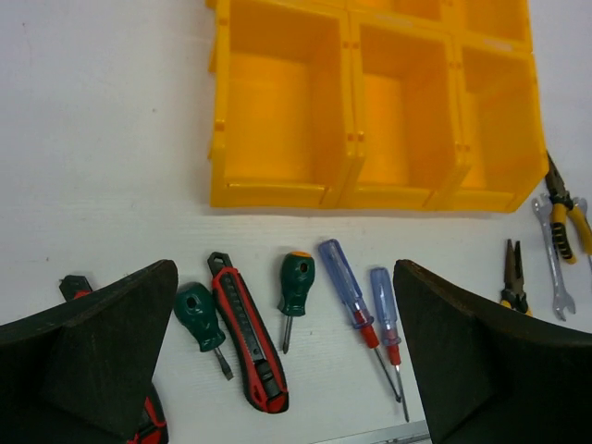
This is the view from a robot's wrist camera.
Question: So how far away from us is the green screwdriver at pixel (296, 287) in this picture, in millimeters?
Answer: 334 millimeters.

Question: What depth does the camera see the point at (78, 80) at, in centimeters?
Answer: 31.5 centimeters.

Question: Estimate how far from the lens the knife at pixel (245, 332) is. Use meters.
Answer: 0.324 meters.

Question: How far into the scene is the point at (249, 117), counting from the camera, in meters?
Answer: 0.363 meters.

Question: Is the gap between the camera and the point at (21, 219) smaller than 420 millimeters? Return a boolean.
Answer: True

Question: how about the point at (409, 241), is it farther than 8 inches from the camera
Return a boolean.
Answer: True

